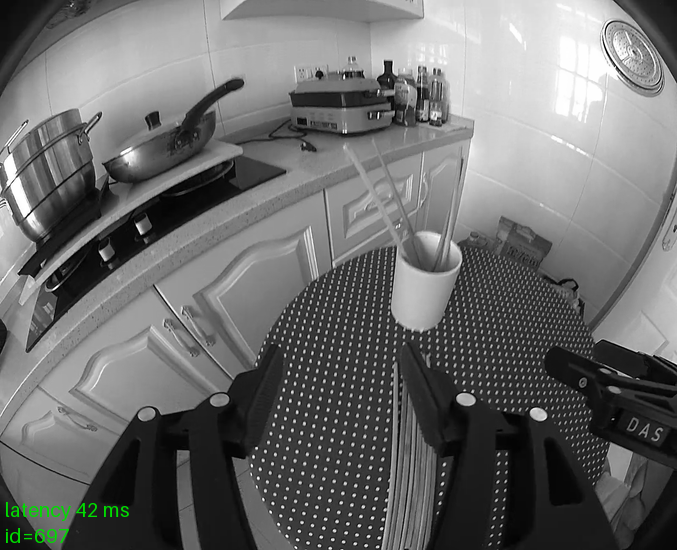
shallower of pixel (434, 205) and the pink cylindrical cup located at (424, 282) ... The pink cylindrical cup located at (424, 282).
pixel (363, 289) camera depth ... 39.6 centimeters.
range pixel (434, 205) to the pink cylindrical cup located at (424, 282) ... 79.1 centimeters.
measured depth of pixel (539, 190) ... 75.9 centimeters.
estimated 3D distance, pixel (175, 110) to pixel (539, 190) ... 136.2 centimeters.
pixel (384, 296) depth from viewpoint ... 38.3 centimeters.
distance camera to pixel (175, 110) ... 59.6 centimeters.
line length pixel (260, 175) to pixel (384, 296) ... 37.0 centimeters.
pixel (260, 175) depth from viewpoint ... 51.2 centimeters.
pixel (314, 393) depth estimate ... 28.6 centimeters.
